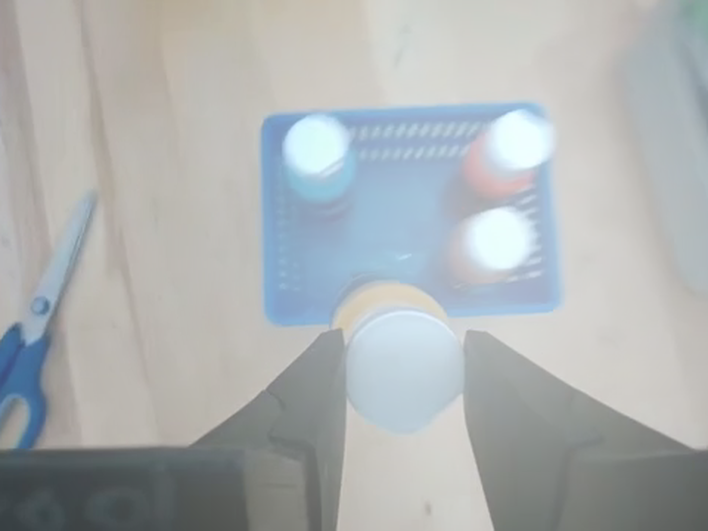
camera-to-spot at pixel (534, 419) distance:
67 mm.
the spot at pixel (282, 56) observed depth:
324 mm.
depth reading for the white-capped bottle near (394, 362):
98 mm.
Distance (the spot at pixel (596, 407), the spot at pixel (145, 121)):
326 mm.
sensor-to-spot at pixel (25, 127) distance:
319 mm.
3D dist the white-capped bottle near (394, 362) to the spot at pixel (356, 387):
9 mm.
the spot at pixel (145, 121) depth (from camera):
318 mm.
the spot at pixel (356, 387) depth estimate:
97 mm.
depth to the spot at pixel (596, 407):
69 mm.
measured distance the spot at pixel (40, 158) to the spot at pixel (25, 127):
25 mm.
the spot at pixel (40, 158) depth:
316 mm.
